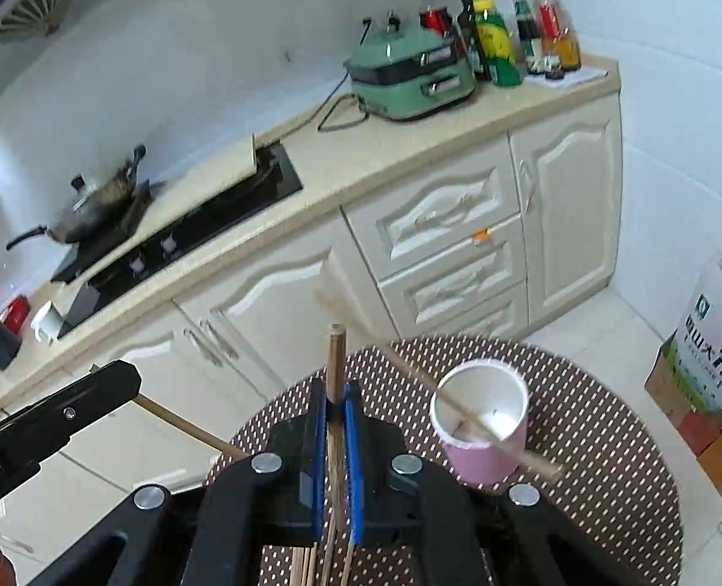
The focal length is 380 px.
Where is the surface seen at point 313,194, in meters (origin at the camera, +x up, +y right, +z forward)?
(0.189, -0.089, 0.700)

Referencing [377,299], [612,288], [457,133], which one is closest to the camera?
[457,133]

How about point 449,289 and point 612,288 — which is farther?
point 612,288

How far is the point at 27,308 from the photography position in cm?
106.3

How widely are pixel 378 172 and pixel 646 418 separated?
1.010 m

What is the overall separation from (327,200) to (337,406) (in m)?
0.610

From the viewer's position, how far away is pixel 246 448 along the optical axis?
1.454 ft

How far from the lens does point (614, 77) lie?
673 mm

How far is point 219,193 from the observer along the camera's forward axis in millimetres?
771

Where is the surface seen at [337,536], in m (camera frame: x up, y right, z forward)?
(-0.246, -0.020, 0.325)

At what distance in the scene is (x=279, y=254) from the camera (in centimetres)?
72.7

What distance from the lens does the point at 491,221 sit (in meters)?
0.833

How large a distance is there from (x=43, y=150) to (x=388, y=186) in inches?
44.47

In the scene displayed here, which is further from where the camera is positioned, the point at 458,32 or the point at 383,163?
the point at 458,32

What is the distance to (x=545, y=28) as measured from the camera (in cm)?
69.7

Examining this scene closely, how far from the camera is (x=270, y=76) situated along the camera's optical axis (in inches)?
38.59

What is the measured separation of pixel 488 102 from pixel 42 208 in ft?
4.677

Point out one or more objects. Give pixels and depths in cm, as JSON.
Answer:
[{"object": "chopstick", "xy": [335, 351], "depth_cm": 10.9}, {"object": "pink cup", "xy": [493, 452], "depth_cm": 26.0}, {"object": "wok", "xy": [95, 205], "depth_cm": 72.3}, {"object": "green appliance", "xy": [413, 76], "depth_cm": 70.7}]
